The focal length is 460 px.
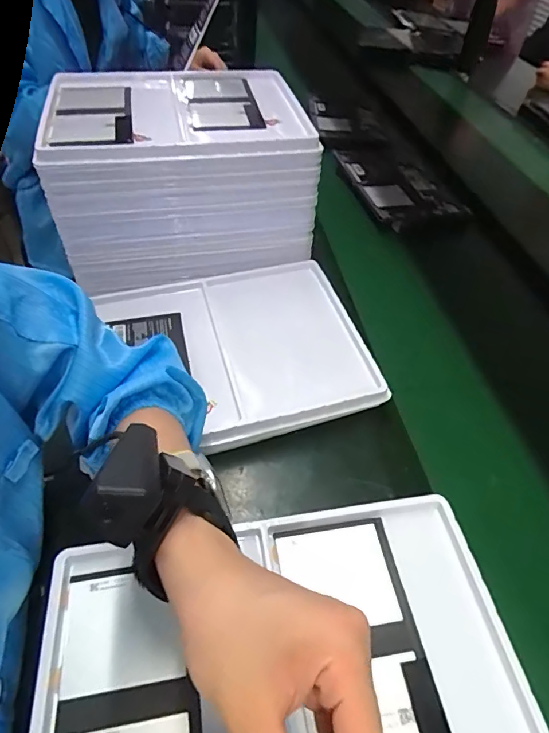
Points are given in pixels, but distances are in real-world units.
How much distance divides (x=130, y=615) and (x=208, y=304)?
36.0cm

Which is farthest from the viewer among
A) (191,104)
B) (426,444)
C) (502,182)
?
(502,182)

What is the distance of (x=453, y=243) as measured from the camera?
767 millimetres

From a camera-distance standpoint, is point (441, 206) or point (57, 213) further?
point (441, 206)

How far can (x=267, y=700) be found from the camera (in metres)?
0.19

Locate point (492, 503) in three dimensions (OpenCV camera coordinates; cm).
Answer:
(22.4, 14.1, 46.9)

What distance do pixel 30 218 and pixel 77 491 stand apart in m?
0.76

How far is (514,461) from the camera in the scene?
48.5cm

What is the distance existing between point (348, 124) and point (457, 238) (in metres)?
0.43

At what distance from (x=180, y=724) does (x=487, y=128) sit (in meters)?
1.30

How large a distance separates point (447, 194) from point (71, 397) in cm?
76.2

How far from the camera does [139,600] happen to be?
13.27 inches

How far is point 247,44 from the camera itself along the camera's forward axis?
121.2cm

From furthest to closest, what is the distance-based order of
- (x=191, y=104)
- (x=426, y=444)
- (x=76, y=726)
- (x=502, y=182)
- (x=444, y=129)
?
(x=444, y=129) > (x=502, y=182) > (x=191, y=104) > (x=426, y=444) > (x=76, y=726)

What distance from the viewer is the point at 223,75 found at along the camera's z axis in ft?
2.17

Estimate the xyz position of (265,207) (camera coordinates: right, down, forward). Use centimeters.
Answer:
(-1.2, -20.2, 58.3)

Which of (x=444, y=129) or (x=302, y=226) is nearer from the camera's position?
(x=302, y=226)

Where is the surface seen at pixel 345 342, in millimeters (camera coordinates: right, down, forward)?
(84, -28, 541)

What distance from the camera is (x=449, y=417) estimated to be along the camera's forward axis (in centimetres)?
53.1

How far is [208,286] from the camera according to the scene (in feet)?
1.96

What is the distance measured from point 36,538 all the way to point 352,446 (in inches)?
12.22

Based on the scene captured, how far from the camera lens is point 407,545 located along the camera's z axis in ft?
1.22
